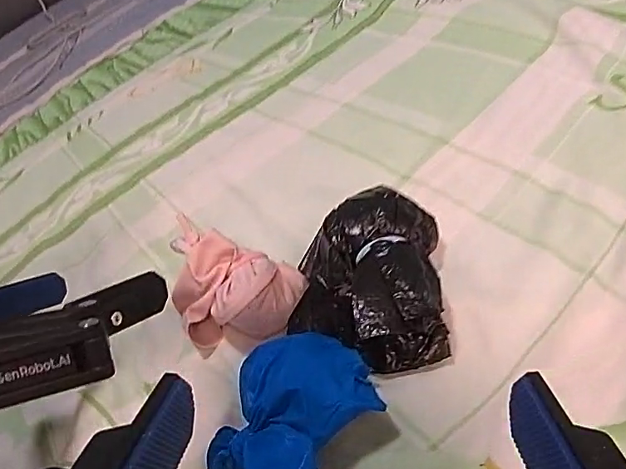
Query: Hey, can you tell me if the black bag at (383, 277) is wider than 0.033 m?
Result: Yep
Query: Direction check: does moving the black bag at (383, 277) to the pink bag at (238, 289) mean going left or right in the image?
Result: Left
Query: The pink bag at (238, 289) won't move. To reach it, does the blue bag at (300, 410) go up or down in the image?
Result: Up
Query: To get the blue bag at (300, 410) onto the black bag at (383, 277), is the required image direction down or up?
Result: Up
